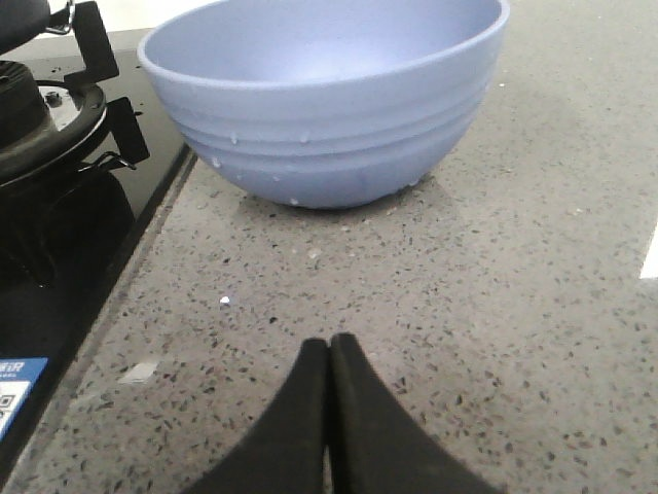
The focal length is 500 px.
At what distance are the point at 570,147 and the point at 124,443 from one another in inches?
9.05

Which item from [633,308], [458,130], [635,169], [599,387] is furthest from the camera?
[635,169]

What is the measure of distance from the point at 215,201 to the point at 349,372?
165 mm

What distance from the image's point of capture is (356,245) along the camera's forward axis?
205mm

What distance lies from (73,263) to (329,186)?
10.9 cm

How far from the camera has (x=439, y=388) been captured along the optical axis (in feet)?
0.484

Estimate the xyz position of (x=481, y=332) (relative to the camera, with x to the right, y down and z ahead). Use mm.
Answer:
(48, 31, 163)

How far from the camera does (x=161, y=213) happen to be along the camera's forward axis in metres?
0.237

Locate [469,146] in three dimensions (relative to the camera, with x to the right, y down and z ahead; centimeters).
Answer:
(7.0, -4.6, 26.1)

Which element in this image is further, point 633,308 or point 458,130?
point 458,130

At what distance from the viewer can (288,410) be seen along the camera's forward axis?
8.2 cm

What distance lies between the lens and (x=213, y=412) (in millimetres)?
148

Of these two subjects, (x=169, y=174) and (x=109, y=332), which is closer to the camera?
(x=109, y=332)

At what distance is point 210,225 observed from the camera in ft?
0.739

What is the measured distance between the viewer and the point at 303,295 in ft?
0.604

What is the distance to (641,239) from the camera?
191 mm

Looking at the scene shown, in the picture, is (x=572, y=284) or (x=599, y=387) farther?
(x=572, y=284)

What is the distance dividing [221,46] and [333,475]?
219 mm

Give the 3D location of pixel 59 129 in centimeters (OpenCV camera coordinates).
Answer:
(-16.4, -6.4, 30.4)

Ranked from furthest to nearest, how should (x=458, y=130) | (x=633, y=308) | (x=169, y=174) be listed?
(x=169, y=174) → (x=458, y=130) → (x=633, y=308)

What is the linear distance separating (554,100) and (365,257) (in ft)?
0.579

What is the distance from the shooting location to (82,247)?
212 millimetres

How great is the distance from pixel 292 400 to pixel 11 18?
0.858 feet
